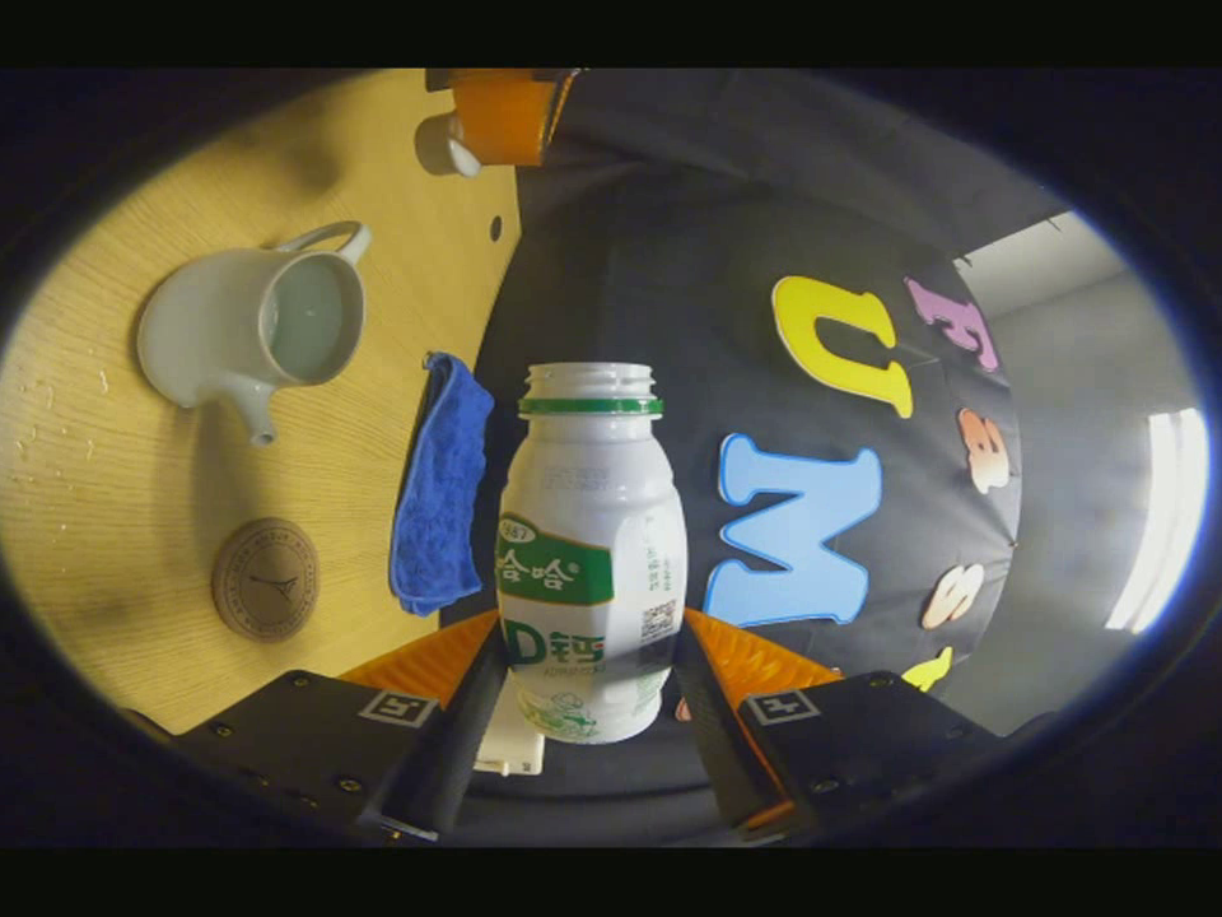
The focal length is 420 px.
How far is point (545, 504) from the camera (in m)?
0.10
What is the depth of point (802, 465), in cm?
53.2
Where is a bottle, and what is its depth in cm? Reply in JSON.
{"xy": [593, 526], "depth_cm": 10.3}
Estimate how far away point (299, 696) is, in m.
0.07
